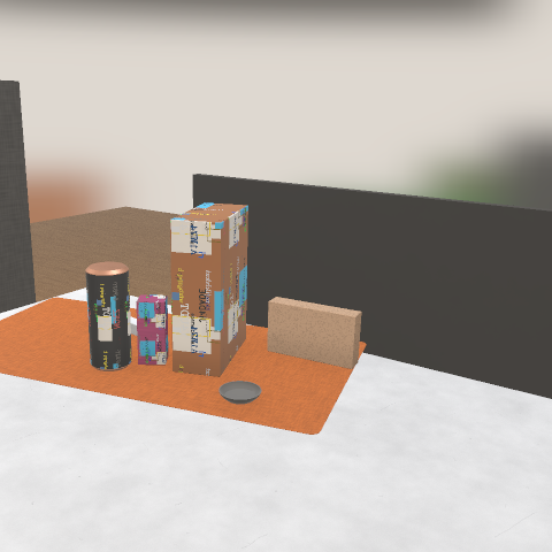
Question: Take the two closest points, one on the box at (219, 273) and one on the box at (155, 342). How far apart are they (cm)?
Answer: 1.6 cm.

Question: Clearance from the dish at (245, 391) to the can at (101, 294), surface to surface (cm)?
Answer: 14.2 cm.

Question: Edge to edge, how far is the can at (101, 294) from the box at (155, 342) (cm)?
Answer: 0.9 cm.

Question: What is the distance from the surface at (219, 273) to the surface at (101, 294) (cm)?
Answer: 14.9 cm.

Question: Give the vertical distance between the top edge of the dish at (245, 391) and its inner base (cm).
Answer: 0.7 cm.

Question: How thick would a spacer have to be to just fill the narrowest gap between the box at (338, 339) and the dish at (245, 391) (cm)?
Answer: 11.9 cm.

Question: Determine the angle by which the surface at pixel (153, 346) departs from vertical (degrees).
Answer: 0 deg.

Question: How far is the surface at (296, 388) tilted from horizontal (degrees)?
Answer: 0 deg.

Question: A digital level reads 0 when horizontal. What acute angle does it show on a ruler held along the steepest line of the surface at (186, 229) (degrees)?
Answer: 90 deg.

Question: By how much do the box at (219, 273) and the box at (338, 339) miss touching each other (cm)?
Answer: 3.9 cm.

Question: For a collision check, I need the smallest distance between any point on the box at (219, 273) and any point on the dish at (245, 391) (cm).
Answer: 3.6 cm.

